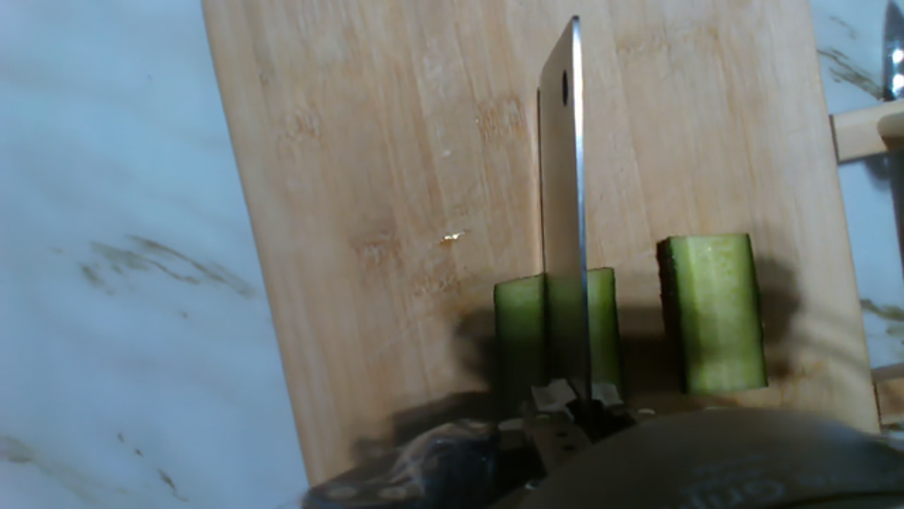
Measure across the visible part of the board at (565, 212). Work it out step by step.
Actual size ≈ 23.4 cm
Endpoints: (256, 242), (838, 186)
Apparent size = sqrt((838 - 256)^2 + (242 - 186)^2) = 585 px
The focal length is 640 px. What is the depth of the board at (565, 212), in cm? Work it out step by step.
Depth = focal length * actual size / apparent size = 640 * 23.4 / 585 = 25.6 cm
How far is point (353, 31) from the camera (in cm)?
25.3
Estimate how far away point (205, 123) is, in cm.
27.3
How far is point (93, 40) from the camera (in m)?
0.27
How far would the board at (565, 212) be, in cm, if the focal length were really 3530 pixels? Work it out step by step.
Depth = focal length * actual size / apparent size = 3530 * 23.4 / 585 = 141.2 cm
